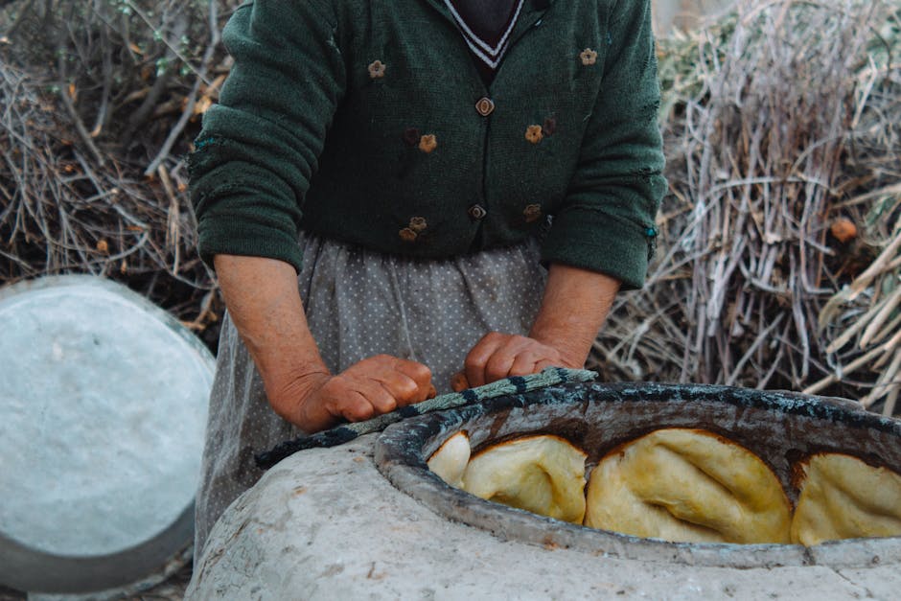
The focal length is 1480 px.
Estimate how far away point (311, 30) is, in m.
1.273
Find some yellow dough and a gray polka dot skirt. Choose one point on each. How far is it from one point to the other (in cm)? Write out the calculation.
Yellow dough: pixel (688, 492), depth ≈ 123.4 cm
Gray polka dot skirt: pixel (364, 330), depth ≈ 144.0 cm
Gap across the image ≈ 31.0 cm
Depth gap = 144.0 - 123.4 = 20.6 cm
Total distance = sqrt(gap across the image^2 + depth gap^2) = sqrt(31.0^2 + 20.6^2) = 37.2 cm
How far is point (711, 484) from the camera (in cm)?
123.9
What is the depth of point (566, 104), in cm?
136.8
